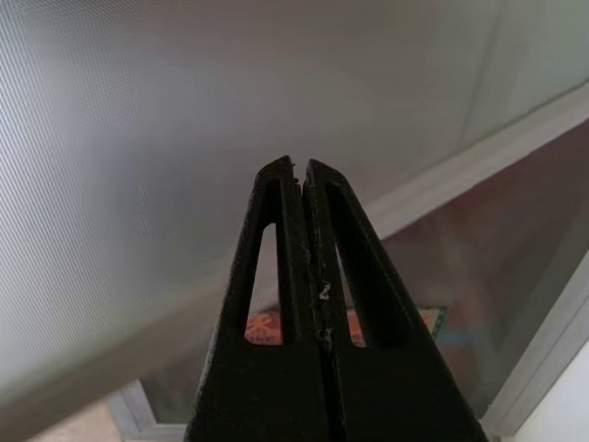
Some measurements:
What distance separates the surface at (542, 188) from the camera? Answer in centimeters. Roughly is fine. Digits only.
55
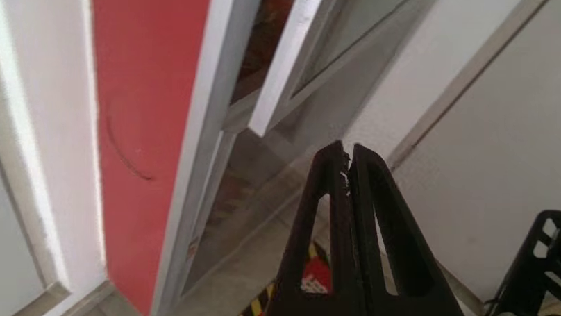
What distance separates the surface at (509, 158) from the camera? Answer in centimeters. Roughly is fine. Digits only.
104
